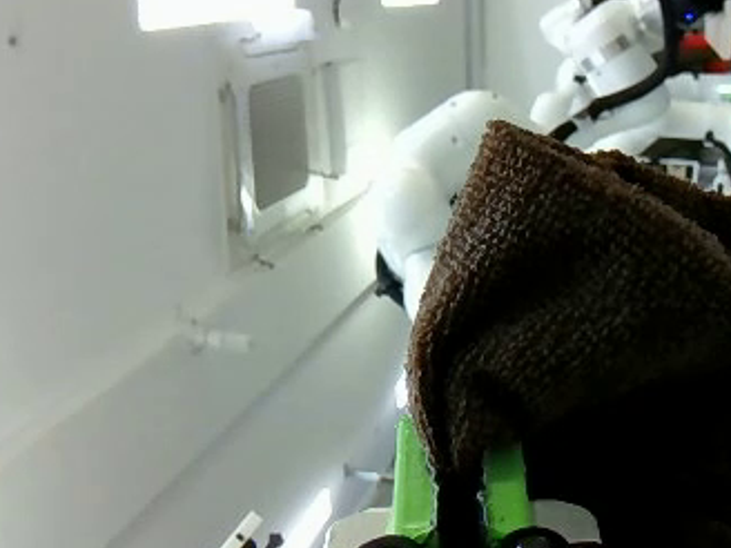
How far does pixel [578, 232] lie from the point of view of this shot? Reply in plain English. Relative to the camera, pixel [578, 232] sits at a depth of 11.5cm.
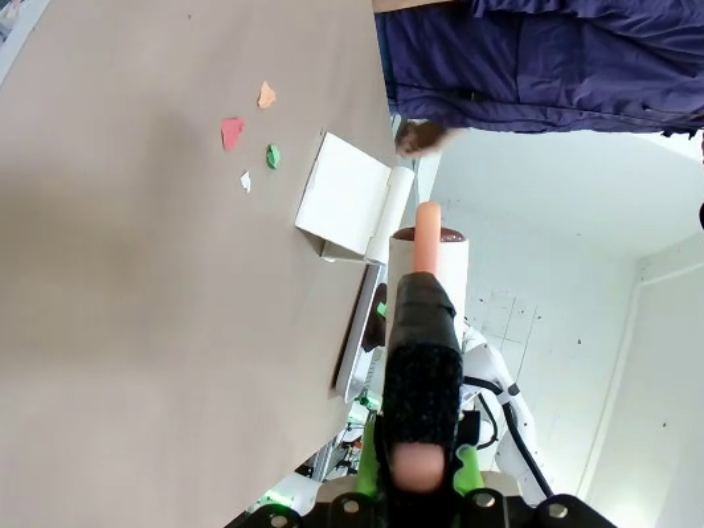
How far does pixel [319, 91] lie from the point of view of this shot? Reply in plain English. Relative to the camera, pixel [319, 91] sits at a depth of 42.3cm.
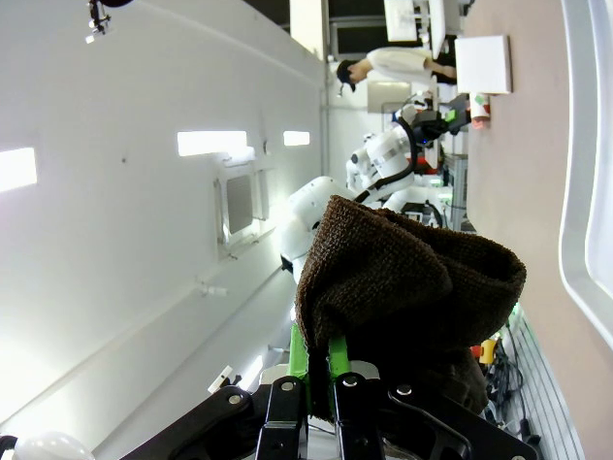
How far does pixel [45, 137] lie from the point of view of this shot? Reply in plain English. Relative to the camera, pixel [45, 137] sits at a depth of 146.3cm.
